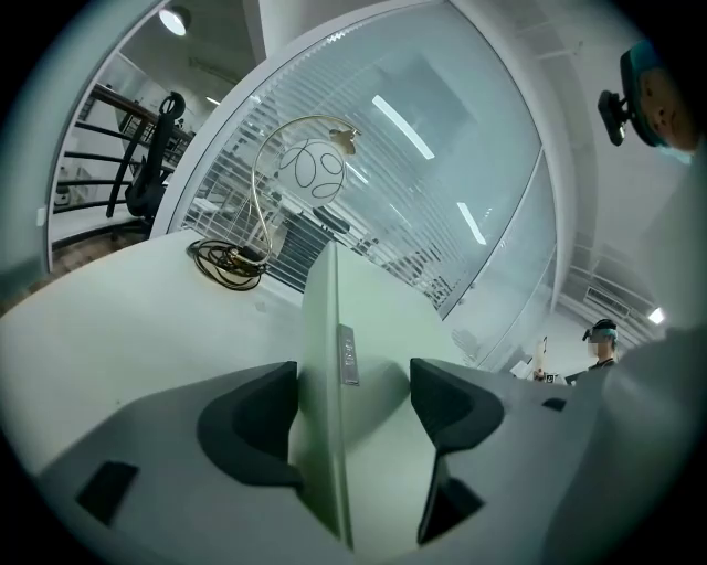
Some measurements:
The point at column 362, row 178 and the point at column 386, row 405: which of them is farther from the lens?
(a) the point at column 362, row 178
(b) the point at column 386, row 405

(a) the point at column 362, row 178

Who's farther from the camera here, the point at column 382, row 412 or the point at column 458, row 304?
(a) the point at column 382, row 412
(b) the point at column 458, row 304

(b) the point at column 458, row 304

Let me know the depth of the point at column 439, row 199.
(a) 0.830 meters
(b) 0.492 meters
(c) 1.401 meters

(b) 0.492 meters

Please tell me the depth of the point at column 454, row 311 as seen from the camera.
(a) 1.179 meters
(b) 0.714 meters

(b) 0.714 meters

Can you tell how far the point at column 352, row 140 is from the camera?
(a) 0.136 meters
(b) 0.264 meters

(b) 0.264 meters

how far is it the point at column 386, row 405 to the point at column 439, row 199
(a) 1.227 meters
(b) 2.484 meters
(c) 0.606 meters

(c) 0.606 meters

